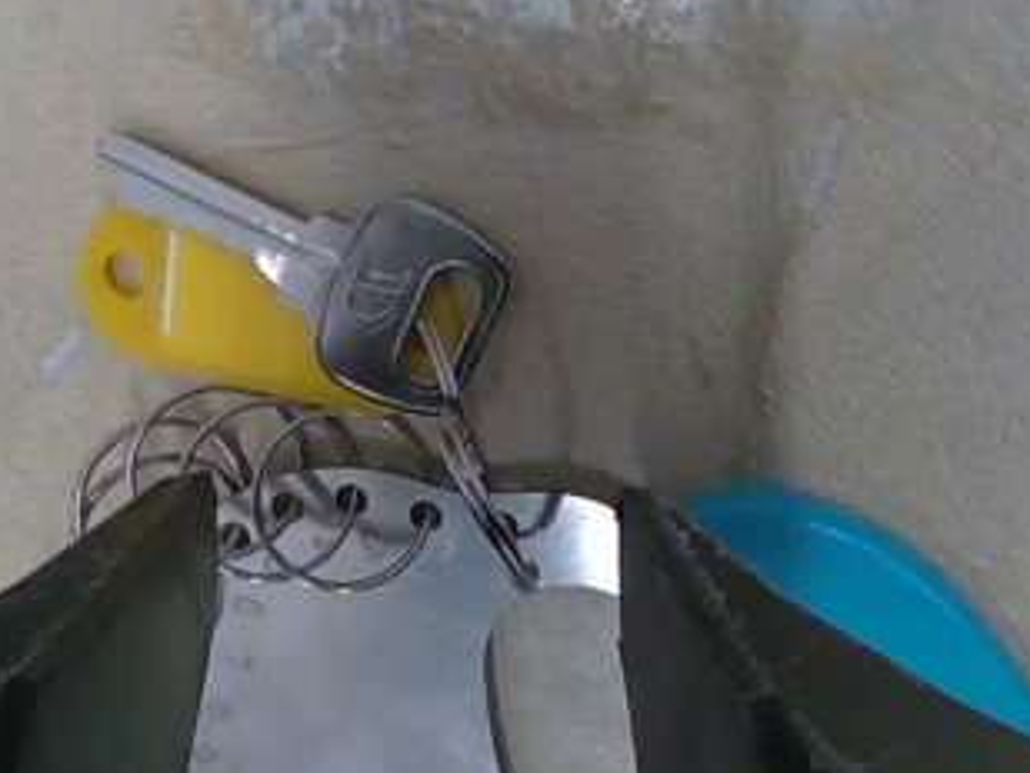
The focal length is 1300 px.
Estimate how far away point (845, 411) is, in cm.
14.9
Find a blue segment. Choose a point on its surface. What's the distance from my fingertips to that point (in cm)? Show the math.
Where the fingertips would meet: at (412, 508), depth ≈ 14.8 cm
Blue segment: at (815, 551), depth ≈ 15.2 cm
Forward = object depth − fingertip depth = 15.2 − 14.8 = 0.4 cm
Right of the fingertips ≈ 4.7 cm
Down from the fingertips ≈ 0.6 cm
Distance = √(forward² + right² + down²) = √(0.4² + 4.7² + 0.6²) = 4.8 cm
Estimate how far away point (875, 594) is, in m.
0.152
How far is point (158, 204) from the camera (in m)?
0.161
